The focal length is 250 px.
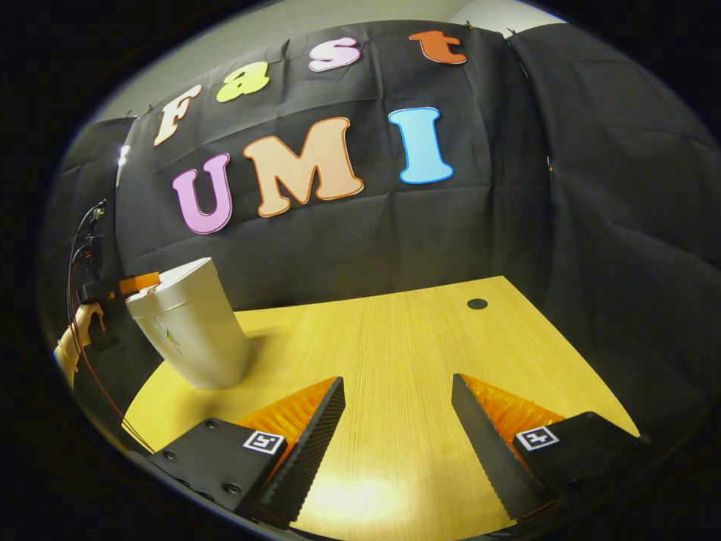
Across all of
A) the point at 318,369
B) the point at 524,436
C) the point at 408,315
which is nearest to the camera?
the point at 524,436

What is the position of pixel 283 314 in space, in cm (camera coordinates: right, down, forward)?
(-25.7, 15.7, 77.8)

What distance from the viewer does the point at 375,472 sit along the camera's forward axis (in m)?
0.222

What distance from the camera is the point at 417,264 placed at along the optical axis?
0.773 meters

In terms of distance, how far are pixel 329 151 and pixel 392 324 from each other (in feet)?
1.948

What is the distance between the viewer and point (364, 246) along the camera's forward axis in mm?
768

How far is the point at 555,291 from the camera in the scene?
704 mm

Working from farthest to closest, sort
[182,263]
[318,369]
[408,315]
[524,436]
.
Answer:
[182,263]
[408,315]
[318,369]
[524,436]

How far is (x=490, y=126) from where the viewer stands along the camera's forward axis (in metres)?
0.576

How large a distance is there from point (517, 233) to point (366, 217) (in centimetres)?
50.2

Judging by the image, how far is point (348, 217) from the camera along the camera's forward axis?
0.740 m

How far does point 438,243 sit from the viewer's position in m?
0.742

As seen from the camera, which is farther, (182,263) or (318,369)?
(182,263)

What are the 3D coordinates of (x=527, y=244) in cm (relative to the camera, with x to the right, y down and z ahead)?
(56.5, -11.8, 70.5)

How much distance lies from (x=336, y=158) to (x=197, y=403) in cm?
82.9

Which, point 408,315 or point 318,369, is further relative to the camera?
point 408,315

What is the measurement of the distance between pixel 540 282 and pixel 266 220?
1001mm

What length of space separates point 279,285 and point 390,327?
45.7 centimetres

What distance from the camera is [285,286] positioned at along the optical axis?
84.0 centimetres

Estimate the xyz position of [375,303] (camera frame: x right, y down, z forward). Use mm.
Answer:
(46, 108, 727)

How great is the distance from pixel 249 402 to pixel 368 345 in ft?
1.006

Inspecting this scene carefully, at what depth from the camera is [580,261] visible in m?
0.558

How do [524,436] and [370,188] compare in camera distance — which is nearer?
[524,436]
